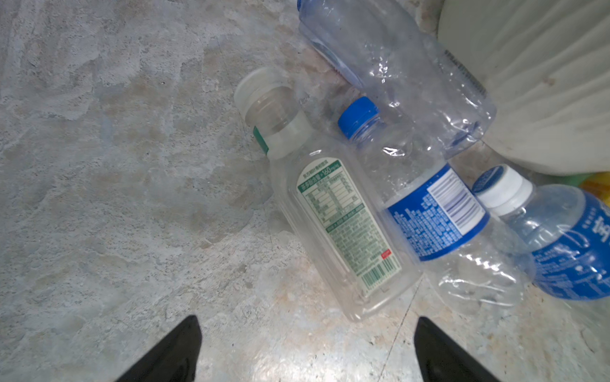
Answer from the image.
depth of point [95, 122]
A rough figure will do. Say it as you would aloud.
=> one hundred ninety-seven millimetres
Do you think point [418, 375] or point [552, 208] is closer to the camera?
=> point [552, 208]
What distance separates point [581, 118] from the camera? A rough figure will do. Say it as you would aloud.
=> one hundred thirty-nine millimetres
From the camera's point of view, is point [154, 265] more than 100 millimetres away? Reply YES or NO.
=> YES
